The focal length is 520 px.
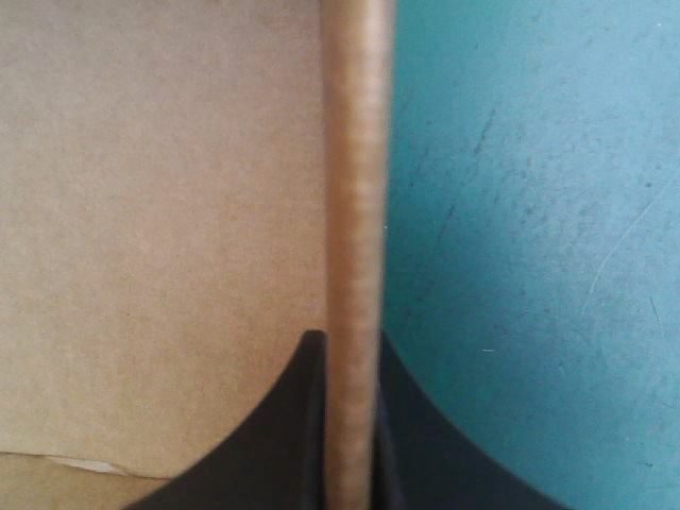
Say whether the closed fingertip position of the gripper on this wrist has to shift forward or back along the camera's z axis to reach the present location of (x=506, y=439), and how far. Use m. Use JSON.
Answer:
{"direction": "forward", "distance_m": 0.120}

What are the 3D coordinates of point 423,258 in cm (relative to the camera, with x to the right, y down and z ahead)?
(4.4, 1.5, 27.0)

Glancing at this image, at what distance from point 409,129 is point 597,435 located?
6.76 inches

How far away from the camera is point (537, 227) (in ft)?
0.83

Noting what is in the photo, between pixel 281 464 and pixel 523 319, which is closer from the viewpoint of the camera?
pixel 281 464

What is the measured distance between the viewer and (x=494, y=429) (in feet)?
0.80

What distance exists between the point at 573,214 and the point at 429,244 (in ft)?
0.23

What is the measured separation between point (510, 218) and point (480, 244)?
1.9cm

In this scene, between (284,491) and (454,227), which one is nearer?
(284,491)

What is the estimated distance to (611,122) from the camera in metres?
0.25

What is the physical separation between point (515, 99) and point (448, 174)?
0.05m

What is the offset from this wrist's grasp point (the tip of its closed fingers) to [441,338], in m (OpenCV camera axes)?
(0.049, 0.021, 0.138)

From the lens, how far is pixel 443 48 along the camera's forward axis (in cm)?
28.9

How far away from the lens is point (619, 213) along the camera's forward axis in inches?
9.55

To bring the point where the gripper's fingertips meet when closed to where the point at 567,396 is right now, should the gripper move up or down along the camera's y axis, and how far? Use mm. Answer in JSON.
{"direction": "down", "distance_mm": 42}

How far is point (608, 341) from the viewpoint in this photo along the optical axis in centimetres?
23.5

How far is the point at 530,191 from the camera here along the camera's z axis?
10.17 inches

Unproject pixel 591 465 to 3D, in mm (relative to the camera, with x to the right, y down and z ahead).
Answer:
(109, 102, 229)

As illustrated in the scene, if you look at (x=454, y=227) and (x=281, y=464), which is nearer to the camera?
(x=281, y=464)

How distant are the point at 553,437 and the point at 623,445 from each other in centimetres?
2.8

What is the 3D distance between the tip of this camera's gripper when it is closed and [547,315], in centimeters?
15.6

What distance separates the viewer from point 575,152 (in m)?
0.26

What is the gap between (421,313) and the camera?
266 millimetres

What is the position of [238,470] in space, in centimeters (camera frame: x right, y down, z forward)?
(-1.3, 3.0, 6.7)

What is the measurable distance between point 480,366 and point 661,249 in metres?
0.10
